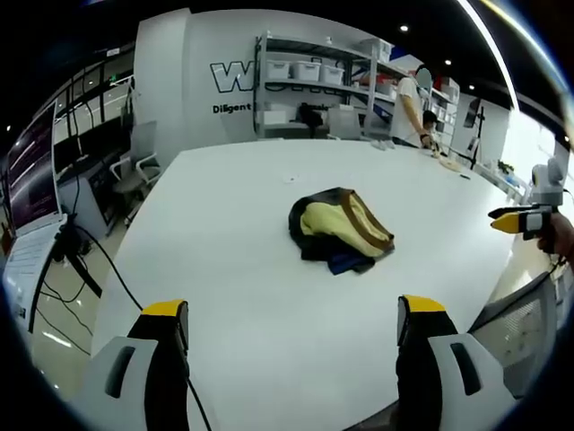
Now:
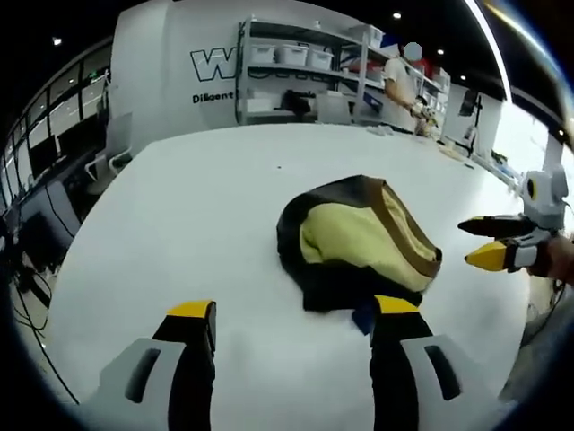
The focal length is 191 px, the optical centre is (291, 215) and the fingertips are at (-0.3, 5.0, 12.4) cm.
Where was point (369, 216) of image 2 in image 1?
[339, 210]
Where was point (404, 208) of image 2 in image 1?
[364, 207]
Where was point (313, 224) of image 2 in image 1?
[308, 213]
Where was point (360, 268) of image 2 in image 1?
[332, 237]
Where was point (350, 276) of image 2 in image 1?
[328, 242]
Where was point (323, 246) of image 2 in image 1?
[313, 225]
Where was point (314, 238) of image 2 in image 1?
[308, 221]
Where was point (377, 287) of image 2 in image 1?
[343, 250]
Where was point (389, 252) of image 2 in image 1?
[349, 230]
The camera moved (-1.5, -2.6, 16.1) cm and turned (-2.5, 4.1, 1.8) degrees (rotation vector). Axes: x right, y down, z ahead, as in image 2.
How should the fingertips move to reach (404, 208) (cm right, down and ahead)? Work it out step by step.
Match in image 1: (364, 207)
Lens distortion: too large to triangulate
Estimated depth ~ 19.2 cm
Right of the camera ~ 13.0 cm
Down from the camera ~ -0.7 cm
Offset = (right, down, depth) - fingertips = (13.0, -0.7, 19.2) - (-0.3, 5.0, 12.4) = (13.3, -5.7, 6.8) cm
Between the fingers? no
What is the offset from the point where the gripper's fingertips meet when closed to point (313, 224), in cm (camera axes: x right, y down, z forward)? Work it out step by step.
Match in image 1: (308, 213)
Lens distortion: too large to triangulate
Estimated depth ~ 17.9 cm
Right of the camera = (x - centre x) * depth / focal length = (313 - 291) * 17.9 / 191 = 2.1 cm
Down from the camera = (y - centre y) * depth / focal length = (224 - 215) * 17.9 / 191 = 0.8 cm
Offset = (right, down, depth) - fingertips = (2.1, 0.8, 17.9) - (-0.3, 5.0, 12.4) = (2.4, -4.2, 5.5) cm
Between the fingers? no
